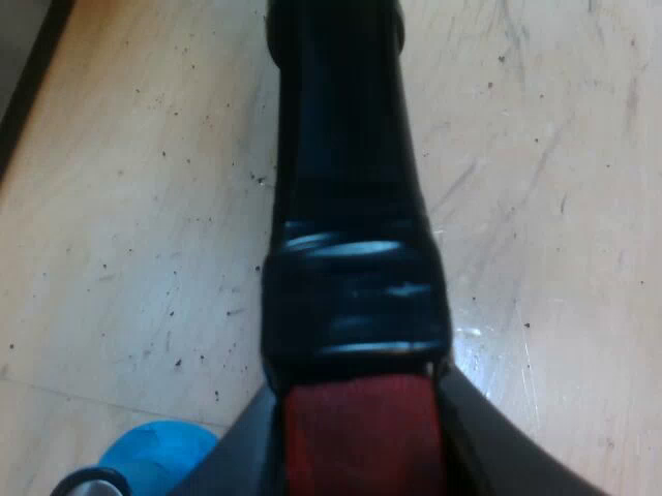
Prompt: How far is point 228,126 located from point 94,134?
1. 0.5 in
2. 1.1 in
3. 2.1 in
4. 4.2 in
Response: 3.

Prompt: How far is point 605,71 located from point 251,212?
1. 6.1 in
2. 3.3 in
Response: 1.

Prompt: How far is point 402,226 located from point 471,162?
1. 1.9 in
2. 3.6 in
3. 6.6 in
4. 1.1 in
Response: 3.

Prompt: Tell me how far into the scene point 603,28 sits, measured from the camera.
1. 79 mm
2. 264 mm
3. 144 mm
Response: 2.

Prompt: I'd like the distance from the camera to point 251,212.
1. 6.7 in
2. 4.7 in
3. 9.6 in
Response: 3.

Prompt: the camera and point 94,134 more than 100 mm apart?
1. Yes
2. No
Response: 1.

